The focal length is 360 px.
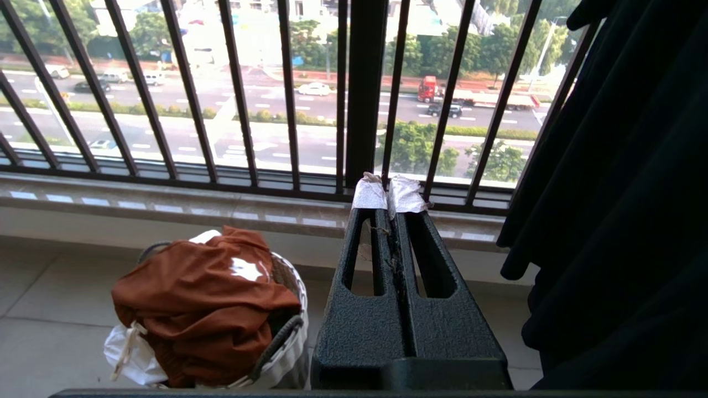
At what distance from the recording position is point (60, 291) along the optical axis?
115.5cm

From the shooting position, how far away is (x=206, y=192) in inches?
44.42

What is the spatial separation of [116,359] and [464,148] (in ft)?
2.992

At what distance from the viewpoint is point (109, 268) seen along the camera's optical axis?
1.220 meters

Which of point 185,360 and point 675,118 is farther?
point 185,360

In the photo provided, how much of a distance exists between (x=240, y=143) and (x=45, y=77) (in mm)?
497

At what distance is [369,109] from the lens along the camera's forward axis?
0.922m

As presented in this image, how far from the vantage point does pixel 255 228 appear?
1064mm

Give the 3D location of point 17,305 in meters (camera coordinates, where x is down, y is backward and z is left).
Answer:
(0.329, -1.115, 1.064)

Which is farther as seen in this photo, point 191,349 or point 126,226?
point 126,226

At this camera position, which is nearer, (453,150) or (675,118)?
(675,118)

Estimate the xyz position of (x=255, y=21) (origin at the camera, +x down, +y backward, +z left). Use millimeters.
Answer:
(-393, -792, 228)

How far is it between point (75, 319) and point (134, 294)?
2.035 feet

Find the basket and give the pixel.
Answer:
(287, 331)

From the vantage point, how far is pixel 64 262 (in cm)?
123.1

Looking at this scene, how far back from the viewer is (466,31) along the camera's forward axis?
747 millimetres

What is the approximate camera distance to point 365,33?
0.785 m

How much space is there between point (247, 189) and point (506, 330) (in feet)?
2.966
